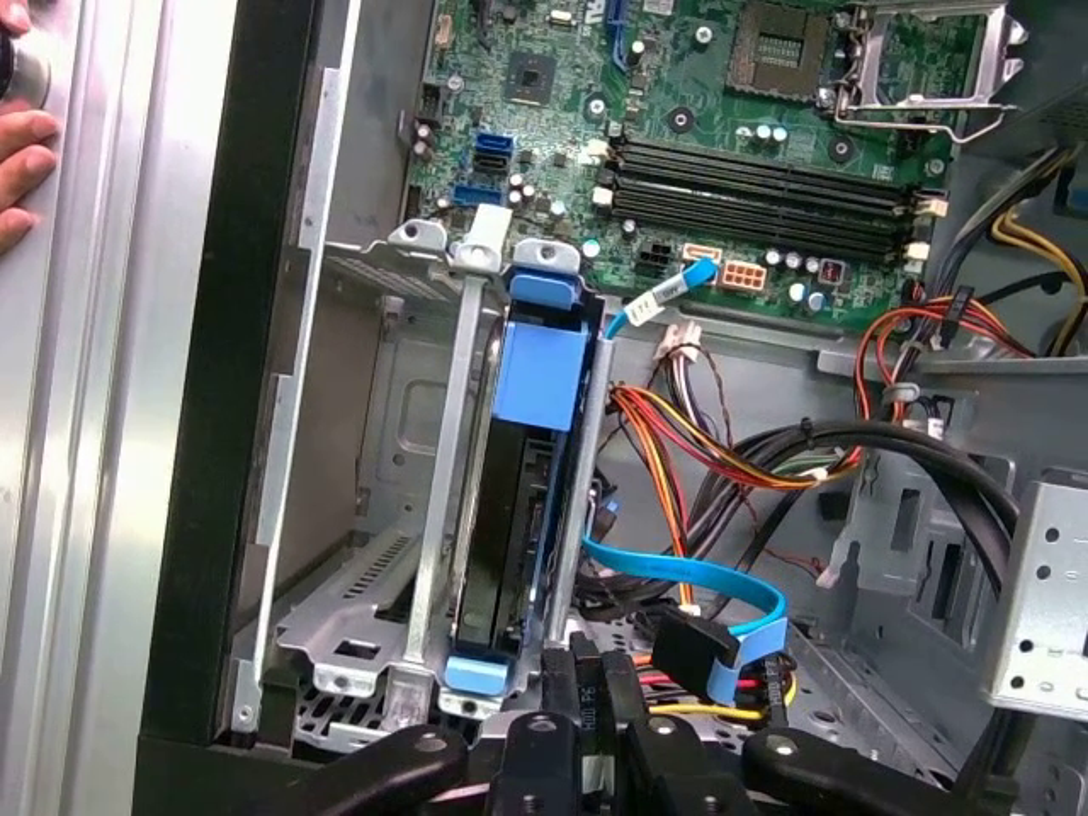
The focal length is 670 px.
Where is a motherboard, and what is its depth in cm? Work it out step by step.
Position in the image: (658, 135)
Edges: (417, 108), (943, 180)
Span in pixels = √((943 - 417)² + (180 - 108)²) = 531 px
Actual span ≈ 24.5 cm
Distance = focal length · actual span / span in pixels = 670 · 24.5 / 531 = 30.9 cm
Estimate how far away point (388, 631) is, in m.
0.214
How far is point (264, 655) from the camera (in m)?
0.177
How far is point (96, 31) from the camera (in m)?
0.328
